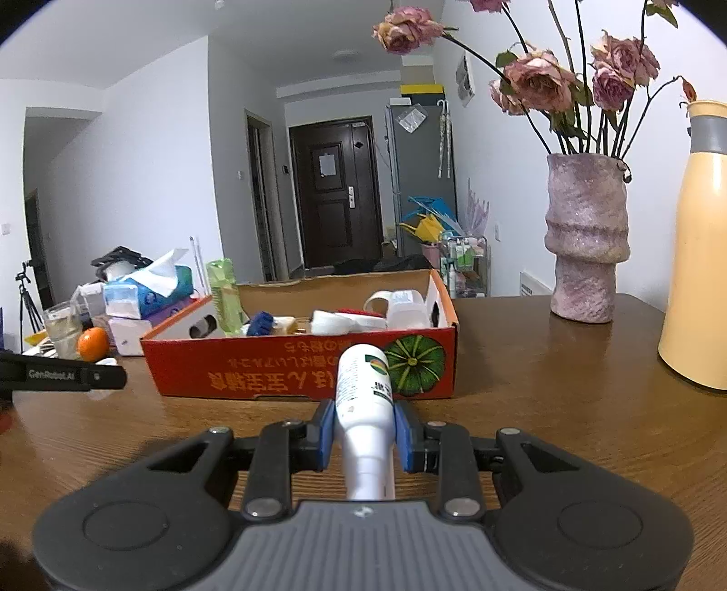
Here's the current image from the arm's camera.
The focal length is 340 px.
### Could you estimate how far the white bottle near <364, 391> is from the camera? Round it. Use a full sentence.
Relative to the camera, the white bottle near <364, 391> sits at a depth of 14 cm.

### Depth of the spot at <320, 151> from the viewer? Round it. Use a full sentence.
From the viewpoint of this photo, the spot at <320, 151> is 417 cm away.

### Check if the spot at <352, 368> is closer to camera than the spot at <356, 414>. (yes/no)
no

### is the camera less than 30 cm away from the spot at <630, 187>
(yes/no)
no

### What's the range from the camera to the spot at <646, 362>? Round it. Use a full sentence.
The depth of the spot at <646, 362> is 29 cm.

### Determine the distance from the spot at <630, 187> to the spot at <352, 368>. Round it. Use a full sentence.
Measured point to point, the spot at <630, 187> and the spot at <352, 368> are 78 cm apart.

